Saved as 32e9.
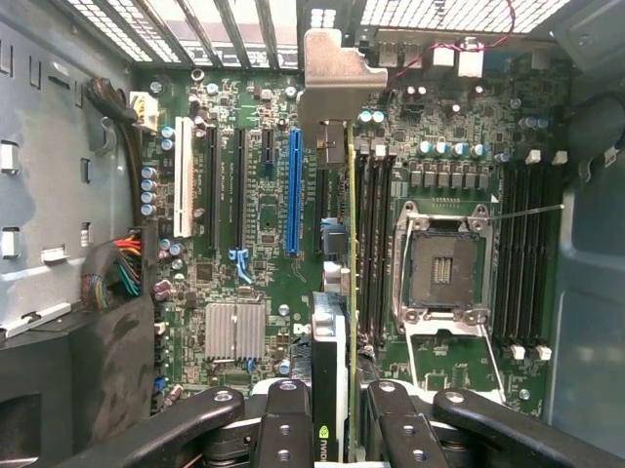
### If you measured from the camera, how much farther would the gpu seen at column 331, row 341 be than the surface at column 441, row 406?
27 millimetres

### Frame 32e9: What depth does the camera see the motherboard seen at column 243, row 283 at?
295 millimetres

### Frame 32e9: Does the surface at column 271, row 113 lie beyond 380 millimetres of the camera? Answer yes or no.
no

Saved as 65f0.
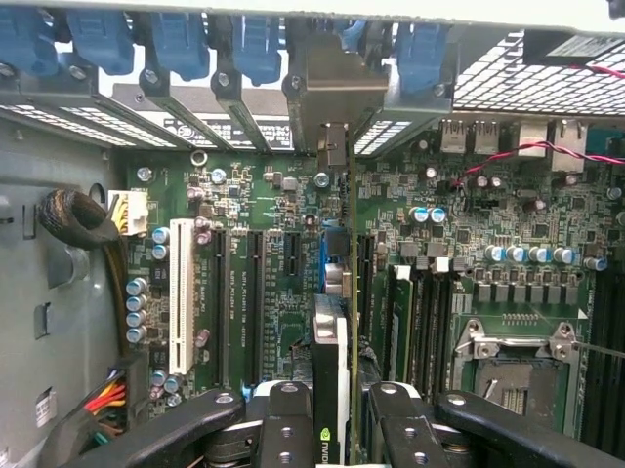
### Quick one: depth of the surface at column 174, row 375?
222 millimetres

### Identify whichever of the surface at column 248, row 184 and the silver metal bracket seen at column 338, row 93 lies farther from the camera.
the surface at column 248, row 184

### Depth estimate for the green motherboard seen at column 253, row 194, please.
219 millimetres

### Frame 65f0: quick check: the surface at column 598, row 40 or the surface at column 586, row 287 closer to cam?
the surface at column 598, row 40

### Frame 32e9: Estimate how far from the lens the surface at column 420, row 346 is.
303 millimetres

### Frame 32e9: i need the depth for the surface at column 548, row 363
304 millimetres

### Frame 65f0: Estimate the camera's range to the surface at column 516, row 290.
219 millimetres

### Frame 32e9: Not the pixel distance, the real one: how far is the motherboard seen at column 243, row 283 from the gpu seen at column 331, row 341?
182 millimetres

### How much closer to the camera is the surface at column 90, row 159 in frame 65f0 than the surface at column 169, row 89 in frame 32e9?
92 millimetres

